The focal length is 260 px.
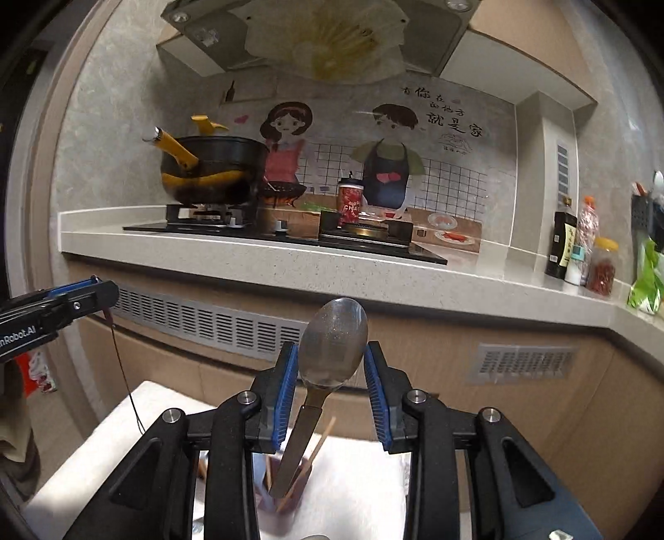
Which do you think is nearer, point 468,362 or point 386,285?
point 386,285

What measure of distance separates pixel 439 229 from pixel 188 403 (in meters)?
0.921

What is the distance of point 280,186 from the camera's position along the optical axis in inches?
34.73

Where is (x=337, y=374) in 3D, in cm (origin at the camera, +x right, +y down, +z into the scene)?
(0.4, 4.8, 12.8)

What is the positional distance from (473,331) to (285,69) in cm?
108.6

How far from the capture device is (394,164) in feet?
2.685

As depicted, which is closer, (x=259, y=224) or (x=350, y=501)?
(x=350, y=501)

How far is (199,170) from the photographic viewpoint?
0.492m

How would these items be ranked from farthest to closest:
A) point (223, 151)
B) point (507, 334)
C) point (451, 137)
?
point (451, 137) → point (223, 151) → point (507, 334)

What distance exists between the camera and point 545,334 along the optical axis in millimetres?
336

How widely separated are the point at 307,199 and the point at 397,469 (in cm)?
84.5

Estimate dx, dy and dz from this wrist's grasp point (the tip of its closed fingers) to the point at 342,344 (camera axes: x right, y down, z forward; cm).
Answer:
(0.5, -0.3, 0.4)

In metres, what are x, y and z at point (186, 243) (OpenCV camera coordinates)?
(-0.217, -0.058, 0.340)

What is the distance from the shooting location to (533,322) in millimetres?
334

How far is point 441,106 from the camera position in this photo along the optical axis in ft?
2.400

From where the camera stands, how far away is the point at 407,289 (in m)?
0.321

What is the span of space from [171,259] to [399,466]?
515 millimetres

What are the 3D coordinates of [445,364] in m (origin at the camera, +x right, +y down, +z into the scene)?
(0.184, 0.132, 0.368)

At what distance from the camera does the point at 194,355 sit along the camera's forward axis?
1.425 ft

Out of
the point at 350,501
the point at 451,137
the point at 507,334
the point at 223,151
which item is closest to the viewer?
the point at 350,501

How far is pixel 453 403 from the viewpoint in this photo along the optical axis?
38.4 centimetres

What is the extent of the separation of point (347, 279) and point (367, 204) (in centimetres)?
61.2

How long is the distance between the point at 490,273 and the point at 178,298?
20.74 inches

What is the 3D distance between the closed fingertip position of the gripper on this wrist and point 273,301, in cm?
25.8

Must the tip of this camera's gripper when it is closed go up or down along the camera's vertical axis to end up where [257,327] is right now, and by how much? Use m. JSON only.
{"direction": "down", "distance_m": 0.035}

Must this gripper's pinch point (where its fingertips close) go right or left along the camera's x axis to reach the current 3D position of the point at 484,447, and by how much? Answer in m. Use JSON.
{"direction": "right", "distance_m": 0.042}

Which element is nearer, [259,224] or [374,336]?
[374,336]
